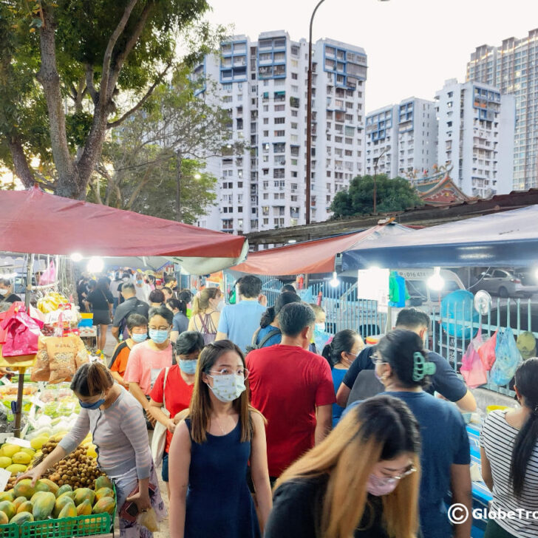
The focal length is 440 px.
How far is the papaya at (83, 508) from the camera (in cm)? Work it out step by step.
Opposite edges: (84, 499), (84, 515)
Actual size ≈ 9.2 cm
Apparent size = 515 - 499 = 16 px
Depth = focal length · actual size / apparent size = 440 · 9.2 / 16 = 253.0 cm
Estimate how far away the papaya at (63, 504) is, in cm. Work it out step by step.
Opposite edges: (64, 495), (64, 517)
Actual size ≈ 12.9 cm
Apparent size = 517 - 495 = 22 px
Depth = focal length · actual size / apparent size = 440 · 12.9 / 22 = 258.0 cm
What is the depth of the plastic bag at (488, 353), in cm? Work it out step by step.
Opposite edges: (492, 335), (489, 371)
Actual size ≈ 32.0 cm
Apparent size = √((492 - 489)² + (371 - 335)²) = 36 px
Depth = focal length · actual size / apparent size = 440 · 32.0 / 36 = 391.1 cm
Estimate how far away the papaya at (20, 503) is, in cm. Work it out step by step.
Opposite edges: (13, 503), (29, 503)
Actual size ≈ 9.6 cm
Apparent size = 29 - 13 = 16 px
Depth = focal length · actual size / apparent size = 440 · 9.6 / 16 = 264.0 cm
